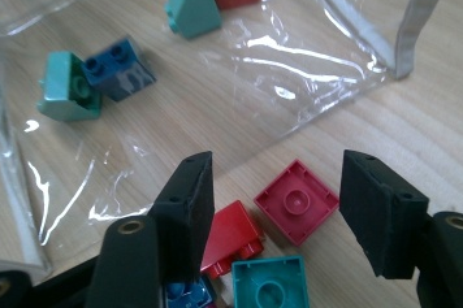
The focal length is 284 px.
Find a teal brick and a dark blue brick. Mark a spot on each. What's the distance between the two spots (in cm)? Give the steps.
Teal brick: pixel (270, 284), depth ≈ 12.4 cm
Dark blue brick: pixel (118, 67), depth ≈ 16.7 cm
Difference across the image ≈ 13.9 cm
Depth difference = 16.7 − 12.4 = 4.3 cm
Total distance = √(difference across the image² + depth difference²) = √(13.9² + 4.3²) = 14.5 cm
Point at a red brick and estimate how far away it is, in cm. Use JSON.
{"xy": [234, 237], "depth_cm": 12.2}
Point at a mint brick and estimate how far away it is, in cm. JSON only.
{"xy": [63, 87], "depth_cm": 16.3}
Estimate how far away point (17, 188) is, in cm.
18.0
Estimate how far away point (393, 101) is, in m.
0.16
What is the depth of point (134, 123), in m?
0.18
